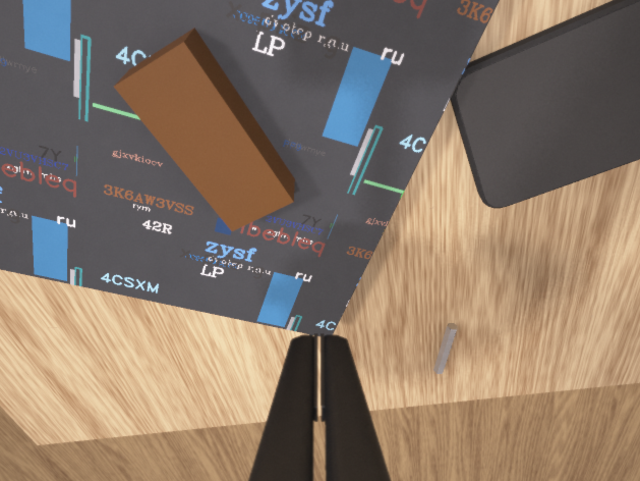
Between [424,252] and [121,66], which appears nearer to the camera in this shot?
[121,66]

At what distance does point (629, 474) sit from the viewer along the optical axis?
1.823 metres

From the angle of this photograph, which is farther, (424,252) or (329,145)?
(424,252)

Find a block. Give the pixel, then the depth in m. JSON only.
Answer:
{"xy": [209, 130], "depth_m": 0.179}

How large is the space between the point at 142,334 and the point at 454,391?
0.722 feet

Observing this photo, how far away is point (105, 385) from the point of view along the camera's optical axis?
13.31 inches

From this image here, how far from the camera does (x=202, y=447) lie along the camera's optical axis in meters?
1.667

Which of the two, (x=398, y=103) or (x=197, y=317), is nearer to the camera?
(x=398, y=103)

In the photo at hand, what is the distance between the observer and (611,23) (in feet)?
0.628

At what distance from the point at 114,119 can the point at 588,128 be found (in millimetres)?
206

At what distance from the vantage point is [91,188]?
0.705 ft

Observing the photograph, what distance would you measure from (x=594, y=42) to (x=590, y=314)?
0.176m

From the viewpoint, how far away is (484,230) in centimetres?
26.2

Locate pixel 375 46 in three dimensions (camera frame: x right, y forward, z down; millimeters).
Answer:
(21, 180, -72)

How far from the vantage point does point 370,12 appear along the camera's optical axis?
6.82 inches

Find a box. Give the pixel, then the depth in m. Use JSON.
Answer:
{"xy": [302, 89], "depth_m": 0.189}

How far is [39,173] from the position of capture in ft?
0.689

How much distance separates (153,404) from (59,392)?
0.065 m

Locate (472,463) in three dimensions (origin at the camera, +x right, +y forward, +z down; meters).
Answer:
(0.557, 1.756, 0.811)
